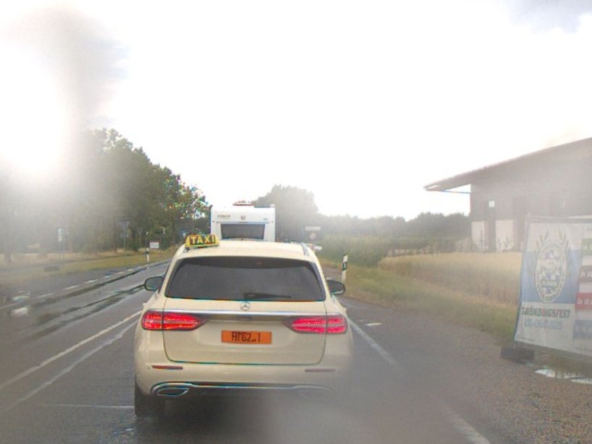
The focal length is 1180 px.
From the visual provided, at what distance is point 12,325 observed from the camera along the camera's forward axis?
70.9ft

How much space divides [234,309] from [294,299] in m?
0.46

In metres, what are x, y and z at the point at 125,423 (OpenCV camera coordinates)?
(-1.28, 1.44, 8.81)

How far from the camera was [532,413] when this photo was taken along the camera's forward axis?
11.0 metres

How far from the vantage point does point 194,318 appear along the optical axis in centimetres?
893

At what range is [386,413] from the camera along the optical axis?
1032cm

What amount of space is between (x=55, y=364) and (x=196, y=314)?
596 centimetres

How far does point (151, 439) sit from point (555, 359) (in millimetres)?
9554

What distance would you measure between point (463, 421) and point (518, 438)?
18.9 inches

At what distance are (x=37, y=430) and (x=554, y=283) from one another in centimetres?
905

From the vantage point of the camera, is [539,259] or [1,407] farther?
[539,259]

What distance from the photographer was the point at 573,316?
1583 centimetres

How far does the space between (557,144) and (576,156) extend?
2098 mm

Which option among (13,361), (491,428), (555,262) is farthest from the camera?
(555,262)

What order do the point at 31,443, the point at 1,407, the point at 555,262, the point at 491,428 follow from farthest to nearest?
1. the point at 555,262
2. the point at 1,407
3. the point at 491,428
4. the point at 31,443

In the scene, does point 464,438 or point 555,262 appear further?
point 555,262

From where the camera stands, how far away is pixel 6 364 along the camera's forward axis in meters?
14.3

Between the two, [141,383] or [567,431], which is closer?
[141,383]

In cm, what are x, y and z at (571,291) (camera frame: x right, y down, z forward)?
(373, 90, 1596)

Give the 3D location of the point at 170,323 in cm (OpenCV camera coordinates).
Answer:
(-96, 74, 897)

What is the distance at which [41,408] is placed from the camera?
10.5 metres

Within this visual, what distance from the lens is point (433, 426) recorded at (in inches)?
375

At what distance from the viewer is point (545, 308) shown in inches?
652
